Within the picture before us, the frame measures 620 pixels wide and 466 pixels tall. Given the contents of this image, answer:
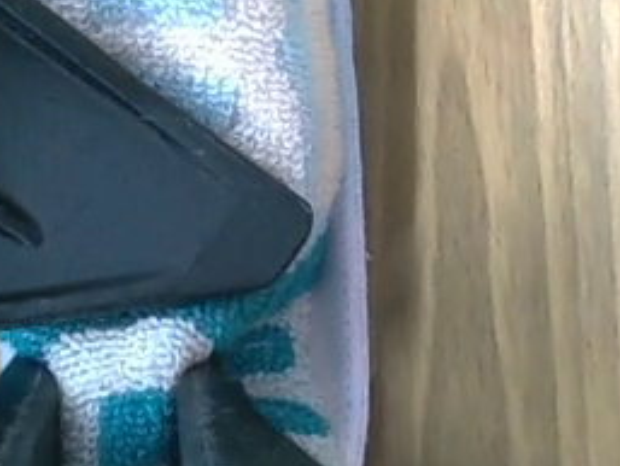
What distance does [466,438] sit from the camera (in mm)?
123

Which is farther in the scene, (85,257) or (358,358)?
(358,358)

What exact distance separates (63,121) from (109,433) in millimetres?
38

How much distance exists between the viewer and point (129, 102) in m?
0.112

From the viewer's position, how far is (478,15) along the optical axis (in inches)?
4.89

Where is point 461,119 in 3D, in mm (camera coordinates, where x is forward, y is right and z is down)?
(125, 19, -14)

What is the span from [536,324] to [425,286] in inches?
0.68

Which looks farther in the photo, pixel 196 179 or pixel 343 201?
pixel 343 201

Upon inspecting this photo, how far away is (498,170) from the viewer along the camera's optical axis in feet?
0.396

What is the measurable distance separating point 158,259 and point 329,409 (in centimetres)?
3.5

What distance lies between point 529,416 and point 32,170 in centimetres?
6.5

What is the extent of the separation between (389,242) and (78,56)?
50 mm

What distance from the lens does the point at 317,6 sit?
133mm

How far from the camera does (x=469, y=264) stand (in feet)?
0.405

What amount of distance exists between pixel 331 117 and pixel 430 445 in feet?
0.149

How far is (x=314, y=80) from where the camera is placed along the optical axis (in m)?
0.131

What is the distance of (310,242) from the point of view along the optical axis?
0.131 meters

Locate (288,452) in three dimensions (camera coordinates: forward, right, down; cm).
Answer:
(9.5, -0.2, 2.2)

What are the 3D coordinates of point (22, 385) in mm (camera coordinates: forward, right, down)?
(112, -35, 18)

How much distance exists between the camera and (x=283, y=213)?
0.401 ft
